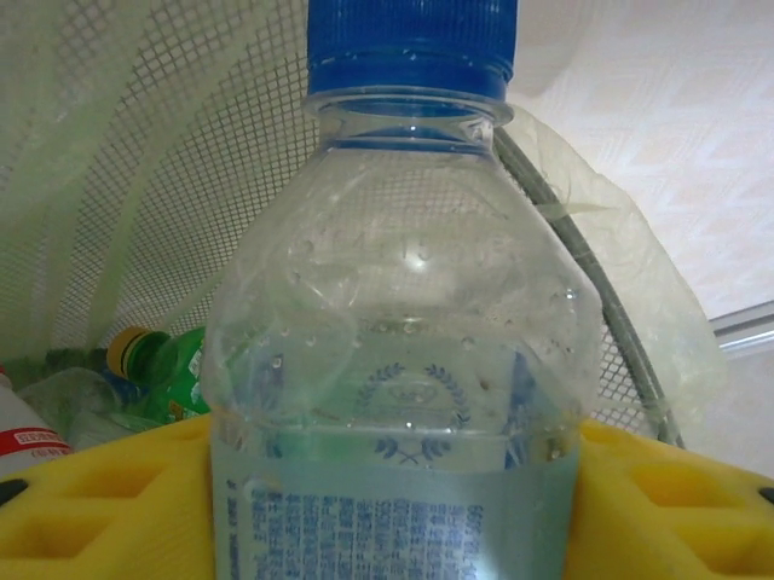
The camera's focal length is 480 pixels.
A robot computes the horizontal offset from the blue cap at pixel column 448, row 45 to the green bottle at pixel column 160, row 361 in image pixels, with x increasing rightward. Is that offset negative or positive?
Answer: negative
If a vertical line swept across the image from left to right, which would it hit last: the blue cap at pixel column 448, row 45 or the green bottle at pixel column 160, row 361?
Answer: the blue cap
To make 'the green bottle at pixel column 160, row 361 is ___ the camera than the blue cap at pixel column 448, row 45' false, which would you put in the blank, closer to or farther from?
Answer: closer to
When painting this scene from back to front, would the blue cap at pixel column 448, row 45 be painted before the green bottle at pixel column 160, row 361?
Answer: no
